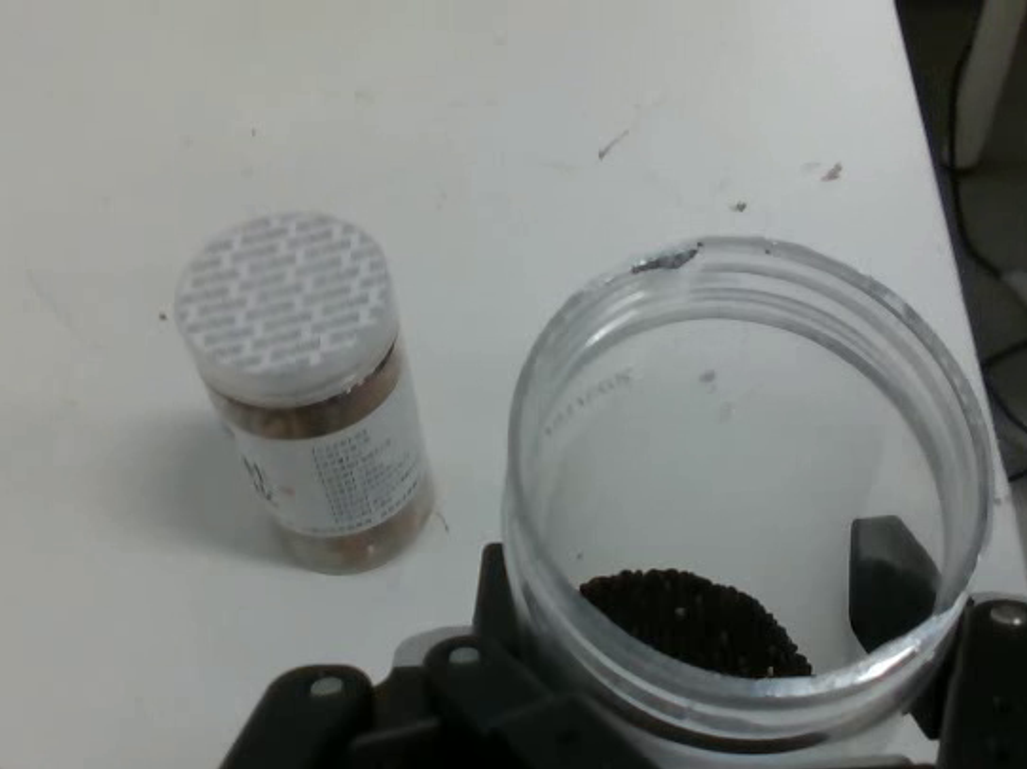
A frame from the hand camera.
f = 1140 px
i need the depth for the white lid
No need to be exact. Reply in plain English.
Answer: That's 33 centimetres.
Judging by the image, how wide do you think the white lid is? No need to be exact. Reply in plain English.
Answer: 6 centimetres
